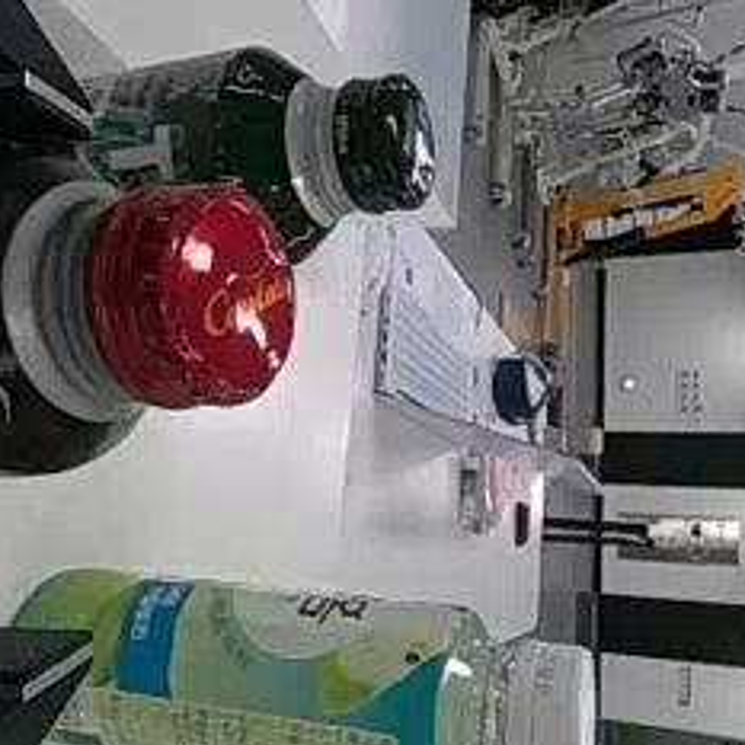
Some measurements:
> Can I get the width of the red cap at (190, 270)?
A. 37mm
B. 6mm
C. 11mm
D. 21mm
A
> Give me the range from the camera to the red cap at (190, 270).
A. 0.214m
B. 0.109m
B
